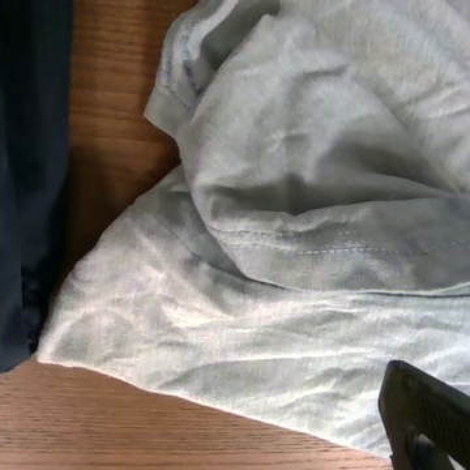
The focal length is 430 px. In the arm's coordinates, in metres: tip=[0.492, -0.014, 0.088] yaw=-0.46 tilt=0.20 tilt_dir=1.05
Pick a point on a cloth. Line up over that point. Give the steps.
Cloth: pixel (362, 235)
Where the gripper would land: (174, 282)
Error right in the picture ≈ 0.068 m
Error up in the picture ≈ 0.019 m
Picture right, in the arm's axes = (cos(yaw), sin(yaw)) = (cos(-0.46), sin(-0.46)) = (0.896, -0.444)
Picture up, in the arm's axes = (-sin(yaw), cos(yaw)) = (0.444, 0.896)
Move = error right × picture right + error up × picture up = 0.068 × (0.896, -0.444) + 0.019 × (0.444, 0.896) = (0.069, -0.013) m
New position = tip + move = (0.492, -0.014) + (0.069, -0.013) = (0.561, -0.027) m
Length of the move = √(0.069² + (-0.013)²) = 0.070 m
Lined up before moving (within 0.02 m)? 0.070 ≥ 0.02, so no
